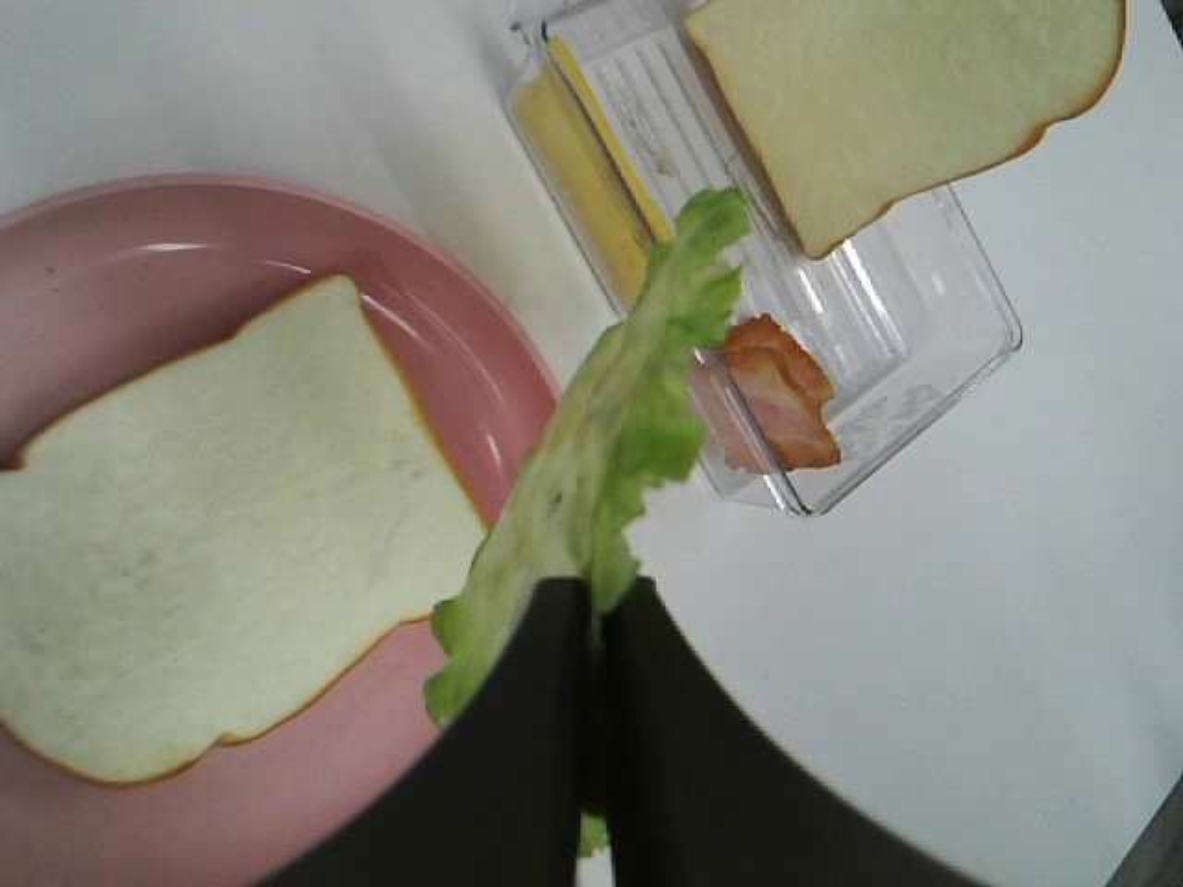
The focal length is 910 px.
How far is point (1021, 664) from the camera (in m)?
0.408
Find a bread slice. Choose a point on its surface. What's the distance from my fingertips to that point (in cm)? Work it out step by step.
Where the fingertips would meet: at (587, 643), depth ≈ 12.1 cm
Bread slice: at (241, 516), depth ≈ 24.6 cm
Forward = object depth - fingertip depth = 24.6 - 12.1 = 12.5 cm
Right of the fingertips ≈ -9.3 cm
Down from the fingertips ≈ -0.1 cm
Total distance = √(forward² + right² + down²) = √(12.5² + (-9.3)² + (-0.1)²) = 15.6 cm
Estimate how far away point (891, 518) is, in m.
0.386
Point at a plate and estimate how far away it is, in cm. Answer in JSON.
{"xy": [130, 272], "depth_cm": 25.9}
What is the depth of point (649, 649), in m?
0.096
